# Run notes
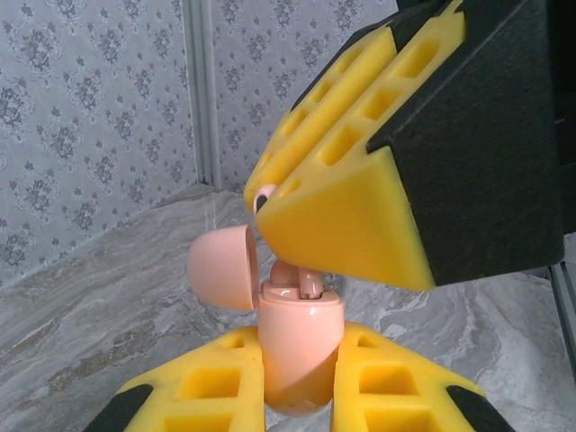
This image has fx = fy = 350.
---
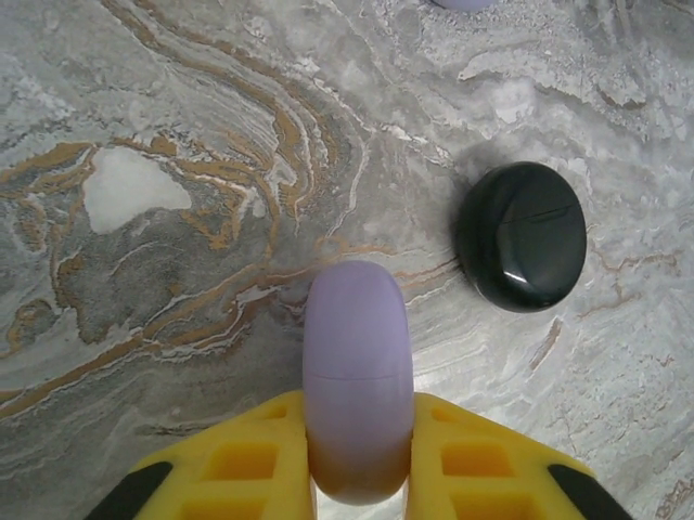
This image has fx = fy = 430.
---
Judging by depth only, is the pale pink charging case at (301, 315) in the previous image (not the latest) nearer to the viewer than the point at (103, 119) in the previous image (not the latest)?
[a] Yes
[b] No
a
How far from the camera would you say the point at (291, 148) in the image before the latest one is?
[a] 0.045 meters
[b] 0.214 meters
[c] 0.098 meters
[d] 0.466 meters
c
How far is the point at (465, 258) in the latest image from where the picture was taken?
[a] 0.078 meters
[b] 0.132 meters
b
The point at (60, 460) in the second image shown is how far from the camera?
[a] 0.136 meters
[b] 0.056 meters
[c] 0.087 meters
c
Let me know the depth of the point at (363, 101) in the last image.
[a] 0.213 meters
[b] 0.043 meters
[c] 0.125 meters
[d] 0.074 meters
c
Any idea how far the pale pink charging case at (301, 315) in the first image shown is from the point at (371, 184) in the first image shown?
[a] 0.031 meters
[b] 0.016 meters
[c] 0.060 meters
a
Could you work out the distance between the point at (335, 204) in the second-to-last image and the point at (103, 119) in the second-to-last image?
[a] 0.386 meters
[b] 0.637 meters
b
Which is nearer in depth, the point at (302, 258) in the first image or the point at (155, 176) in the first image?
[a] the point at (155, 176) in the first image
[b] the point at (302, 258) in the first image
b
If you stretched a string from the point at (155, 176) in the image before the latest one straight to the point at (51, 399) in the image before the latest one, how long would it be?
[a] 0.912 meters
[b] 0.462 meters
b
